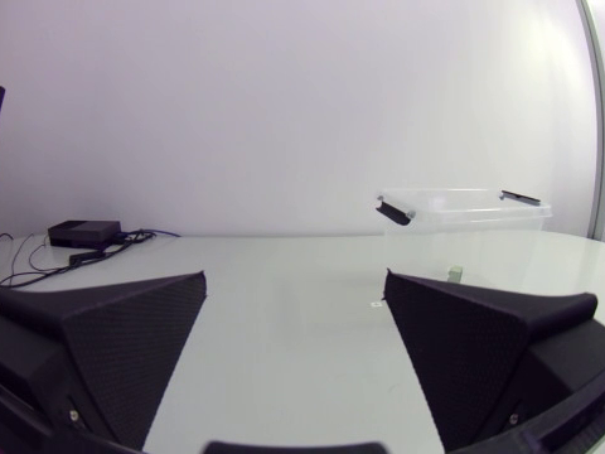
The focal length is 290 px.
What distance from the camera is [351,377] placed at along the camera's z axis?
29.8cm

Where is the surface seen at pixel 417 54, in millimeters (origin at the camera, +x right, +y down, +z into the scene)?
(339, -488, 667)

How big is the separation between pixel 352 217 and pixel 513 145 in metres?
0.634

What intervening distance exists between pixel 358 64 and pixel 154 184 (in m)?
0.677

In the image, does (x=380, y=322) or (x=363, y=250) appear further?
(x=363, y=250)

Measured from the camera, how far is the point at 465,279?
1.241 feet

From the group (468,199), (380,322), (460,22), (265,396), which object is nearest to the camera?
(265,396)

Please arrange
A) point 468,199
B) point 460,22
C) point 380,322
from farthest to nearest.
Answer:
1. point 460,22
2. point 468,199
3. point 380,322

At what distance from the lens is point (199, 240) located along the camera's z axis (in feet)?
2.545

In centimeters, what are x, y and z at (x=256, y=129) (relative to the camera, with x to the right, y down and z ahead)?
(-12.2, -25.9, 72.3)

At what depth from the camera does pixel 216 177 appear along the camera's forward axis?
29.80 inches

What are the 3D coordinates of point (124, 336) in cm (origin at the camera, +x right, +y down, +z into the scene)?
(-4.2, 2.7, 5.5)

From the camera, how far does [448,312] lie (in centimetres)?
6.9

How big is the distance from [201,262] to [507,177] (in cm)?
98.2

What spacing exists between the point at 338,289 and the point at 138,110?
728mm

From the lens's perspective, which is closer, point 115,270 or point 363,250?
point 115,270

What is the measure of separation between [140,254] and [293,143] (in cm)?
50.0

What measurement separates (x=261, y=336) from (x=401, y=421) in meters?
0.220

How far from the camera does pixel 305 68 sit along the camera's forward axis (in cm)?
67.6

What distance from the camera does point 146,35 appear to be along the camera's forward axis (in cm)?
61.2

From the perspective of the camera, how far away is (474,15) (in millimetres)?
616

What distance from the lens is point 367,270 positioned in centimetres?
58.8

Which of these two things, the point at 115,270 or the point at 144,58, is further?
the point at 144,58
